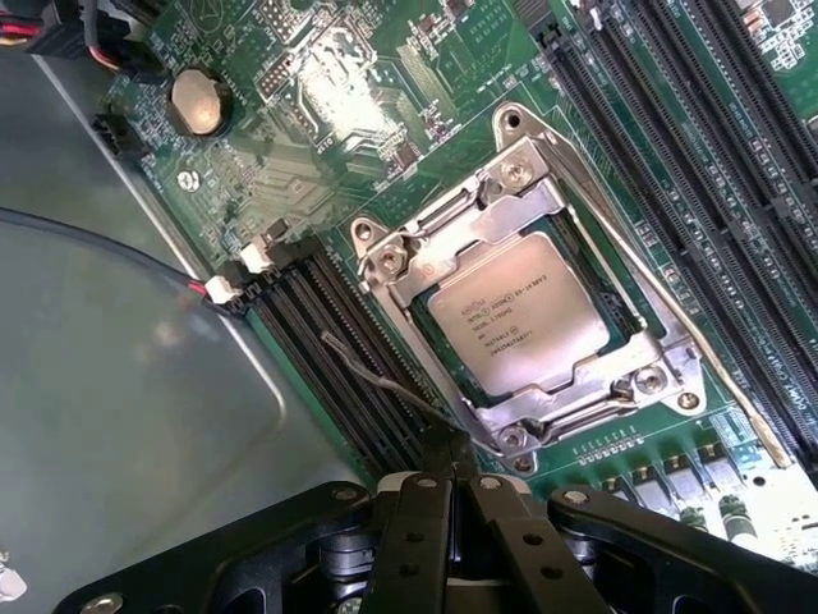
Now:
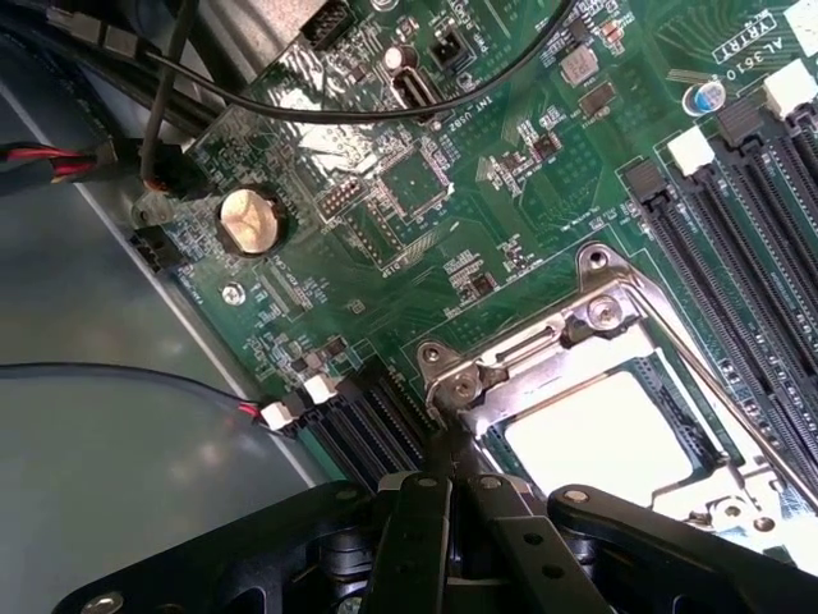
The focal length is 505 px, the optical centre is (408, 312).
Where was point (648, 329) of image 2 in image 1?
[561, 187]
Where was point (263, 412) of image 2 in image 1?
[207, 286]
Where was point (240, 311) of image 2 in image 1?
[196, 198]
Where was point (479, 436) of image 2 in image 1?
[407, 310]
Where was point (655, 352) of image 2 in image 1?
[567, 212]
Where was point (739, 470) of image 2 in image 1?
[660, 341]
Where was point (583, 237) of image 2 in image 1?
[498, 97]
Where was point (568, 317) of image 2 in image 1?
[483, 179]
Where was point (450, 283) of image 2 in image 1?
[378, 155]
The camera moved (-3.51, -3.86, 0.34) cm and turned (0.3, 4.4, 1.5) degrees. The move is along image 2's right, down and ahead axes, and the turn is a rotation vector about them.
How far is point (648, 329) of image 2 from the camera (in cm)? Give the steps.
Same point in image 1: (561, 187)
Lens distortion: small
Corrected for the turn = (561, 187) rotated by (-0.3, -4.4, -1.5) degrees = (516, 189)
Disparity in y = 189 - 329 = -140 px
Pixels from centre = 189 - 312 = -123 px
Depth = (focal length * move down - pixels from centre * move ahead) / disparity = (505 * (-3.86) - (-123) * 0.34) / (-140) = (-1949.3 - (-41.82)) / (-140) = -1907.48 / (-140) = 13.6 cm
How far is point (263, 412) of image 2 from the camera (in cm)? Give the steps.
Same point in image 1: (207, 286)
Lens distortion: small
Corrected for the turn = (207, 286) rotated by (-0.3, -4.4, -1.5) degrees = (160, 294)
Disparity in y = 294 - 412 = -118 px
Pixels from centre = 294 - 312 = -18 px
Depth = (focal length * move down - pixels from centre * move ahead) / disparity = (505 * (-3.86) - (-18) * 0.34) / (-118) = (-1949.3 - (-6.12)) / (-118) = -1943.18 / (-118) = 16.5 cm
